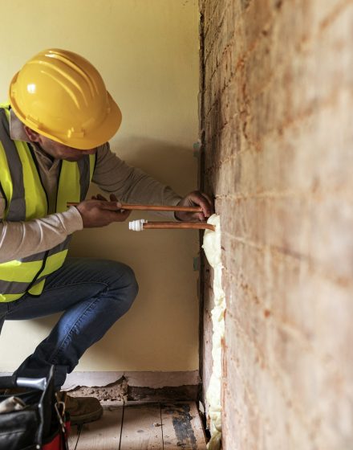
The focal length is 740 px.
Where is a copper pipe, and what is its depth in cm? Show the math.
Position in the image: (153, 206)
Endpoints: (66, 203), (201, 210)
Span in pixels = sqrt((201 - 66)**2 + (210 - 203)**2) = 135 px
Real span ~ 35.1 cm
Depth = focal length * real span / span in pixels = 740 * 35.1 / 135 = 192.4 cm
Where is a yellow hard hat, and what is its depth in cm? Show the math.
Position in the image: (64, 100)
Endpoints: (21, 69), (114, 133)
Span in pixels = sqrt((114 - 21)**2 + (133 - 69)**2) = 113 px
Real span ~ 28.5 cm
Depth = focal length * real span / span in pixels = 740 * 28.5 / 113 = 186.6 cm
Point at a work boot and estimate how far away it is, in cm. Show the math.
Position in the image: (81, 408)
Endpoints: (58, 398), (101, 415)
Span in pixels = sqrt((101 - 58)**2 + (415 - 398)**2) = 46 px
Real span ~ 13.4 cm
Depth = focal length * real span / span in pixels = 740 * 13.4 / 46 = 215.6 cm
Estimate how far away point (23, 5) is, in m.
2.173
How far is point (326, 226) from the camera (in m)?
1.193
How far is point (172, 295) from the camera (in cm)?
228.5
